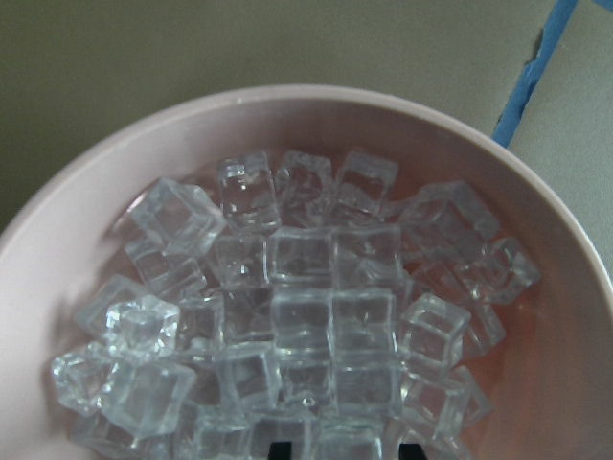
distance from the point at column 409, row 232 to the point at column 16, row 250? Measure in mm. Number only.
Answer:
124
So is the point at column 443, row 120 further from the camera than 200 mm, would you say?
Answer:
No
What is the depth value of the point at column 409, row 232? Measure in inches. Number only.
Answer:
6.4
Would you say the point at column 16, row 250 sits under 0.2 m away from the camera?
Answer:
Yes
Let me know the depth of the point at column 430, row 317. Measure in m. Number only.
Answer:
0.170
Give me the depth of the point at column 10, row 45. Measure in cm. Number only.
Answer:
20.2
